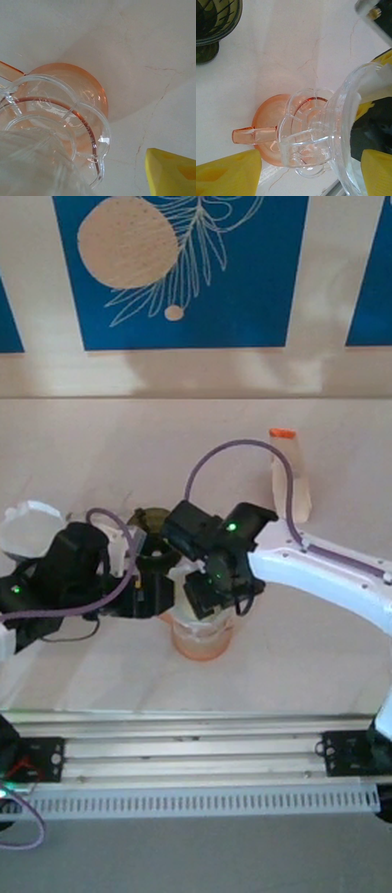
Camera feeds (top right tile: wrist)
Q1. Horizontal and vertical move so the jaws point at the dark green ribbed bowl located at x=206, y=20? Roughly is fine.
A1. Left: 12 cm / up: 7 cm

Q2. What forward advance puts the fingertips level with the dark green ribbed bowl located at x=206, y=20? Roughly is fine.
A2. 13 cm

